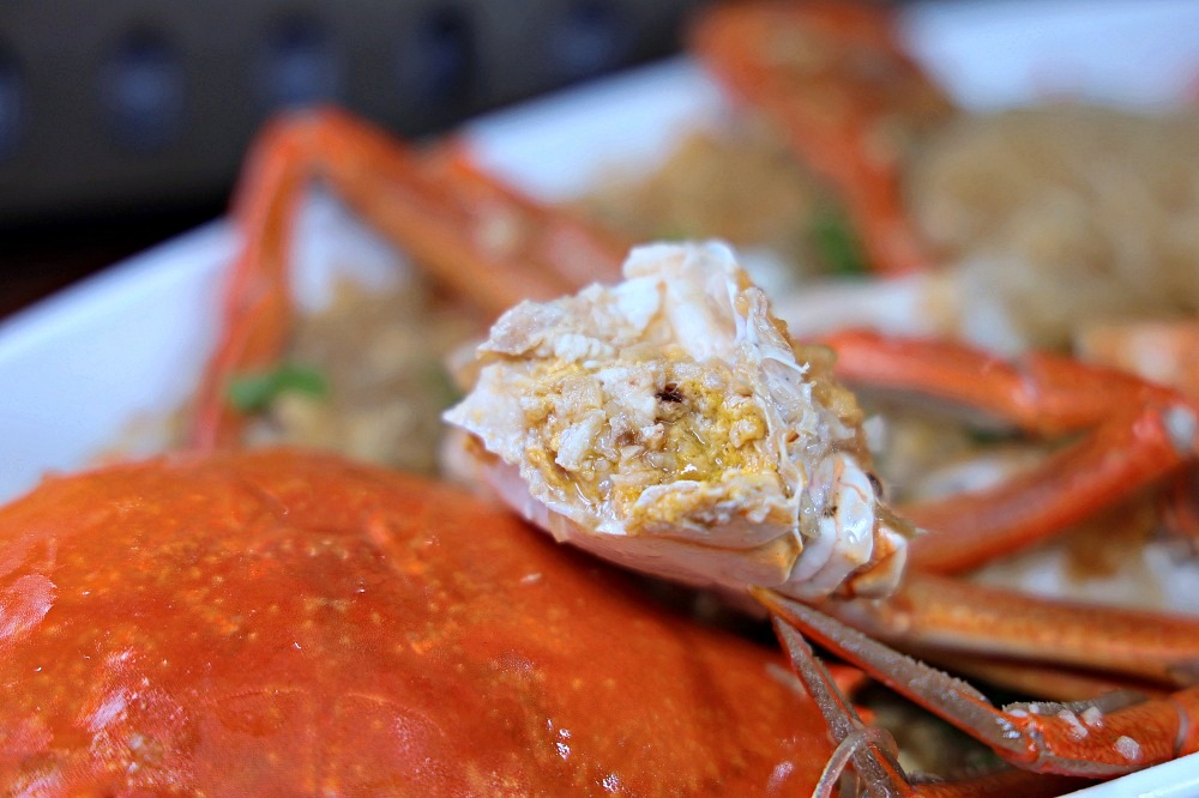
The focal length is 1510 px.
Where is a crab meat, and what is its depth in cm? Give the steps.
Location: (684, 434)
Edges: (489, 340), (903, 545)
Apparent size = √((903 - 489)² + (545 - 340)²) = 462 px
Actual size ≈ 5.0 cm
Distance from the camera = focal length · actual size / apparent size = 1510 · 5.0 / 462 = 16.3 cm
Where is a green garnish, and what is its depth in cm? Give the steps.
Location: (275, 386)
Edges: (227, 394), (324, 376)
Apparent size = √((324 - 227)² + (394 - 376)²) = 99 px
Actual size ≈ 1.8 cm
Distance from the camera = focal length · actual size / apparent size = 1510 · 1.8 / 99 = 27.5 cm
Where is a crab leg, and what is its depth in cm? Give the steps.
Location: (402, 211)
Edges: (233, 268), (621, 243)
Apparent size = √((621 - 233)² + (268 - 243)²) = 389 px
Actual size ≈ 7.2 cm
Distance from the camera = focal length · actual size / apparent size = 1510 · 7.2 / 389 = 27.9 cm
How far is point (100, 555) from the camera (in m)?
0.17
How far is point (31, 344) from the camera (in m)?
0.25
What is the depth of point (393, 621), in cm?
16.5
